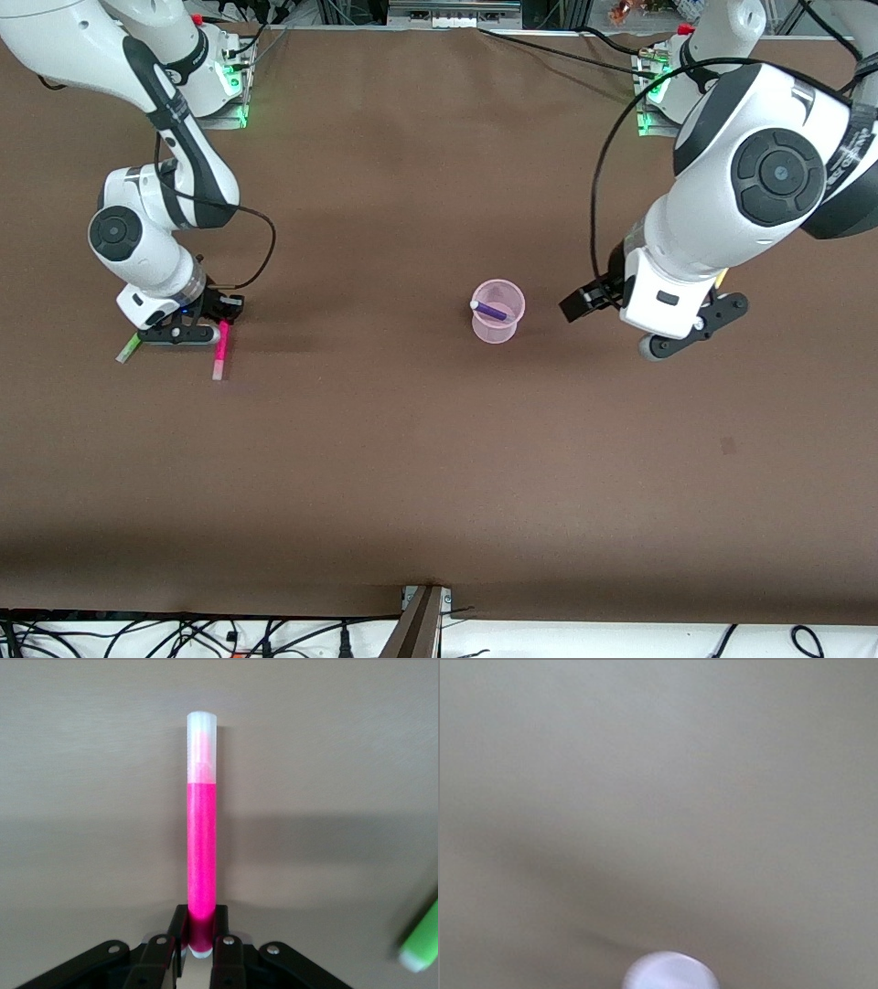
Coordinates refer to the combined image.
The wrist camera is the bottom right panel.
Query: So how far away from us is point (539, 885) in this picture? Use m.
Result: 0.463
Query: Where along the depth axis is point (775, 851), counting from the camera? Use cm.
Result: 48.3
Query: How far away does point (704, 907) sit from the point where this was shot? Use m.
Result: 0.482
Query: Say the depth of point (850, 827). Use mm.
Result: 486
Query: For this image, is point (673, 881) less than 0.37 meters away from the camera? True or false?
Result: false
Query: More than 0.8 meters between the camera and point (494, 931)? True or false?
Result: false
